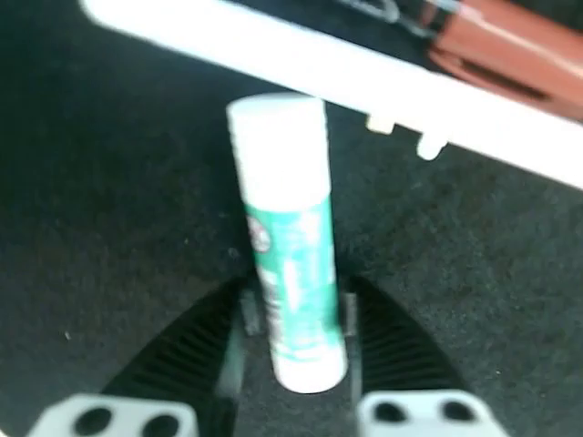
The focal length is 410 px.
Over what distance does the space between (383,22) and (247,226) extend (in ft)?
0.233

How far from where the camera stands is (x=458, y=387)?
0.083 meters

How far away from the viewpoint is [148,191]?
5.16 inches

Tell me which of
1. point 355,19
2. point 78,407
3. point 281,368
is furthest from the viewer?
point 281,368

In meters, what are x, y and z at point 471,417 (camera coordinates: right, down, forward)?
(0.034, 0.037, 0.076)

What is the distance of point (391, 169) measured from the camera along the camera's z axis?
0.396 ft

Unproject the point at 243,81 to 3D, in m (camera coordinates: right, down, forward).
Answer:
(-0.012, -0.035, 0.112)

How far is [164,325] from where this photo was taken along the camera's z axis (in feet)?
0.518

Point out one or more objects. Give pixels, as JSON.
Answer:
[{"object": "red-brown pen", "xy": [510, 46]}]

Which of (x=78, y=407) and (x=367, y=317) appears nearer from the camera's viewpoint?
(x=78, y=407)

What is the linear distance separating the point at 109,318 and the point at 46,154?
0.066m

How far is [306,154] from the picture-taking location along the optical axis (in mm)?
108

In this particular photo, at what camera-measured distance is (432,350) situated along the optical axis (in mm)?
93

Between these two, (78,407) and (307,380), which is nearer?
(78,407)

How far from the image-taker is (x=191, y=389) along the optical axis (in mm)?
84

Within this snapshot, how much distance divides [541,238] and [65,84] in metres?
0.148

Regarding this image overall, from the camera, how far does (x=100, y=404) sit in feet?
0.250

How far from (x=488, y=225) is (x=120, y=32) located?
118mm
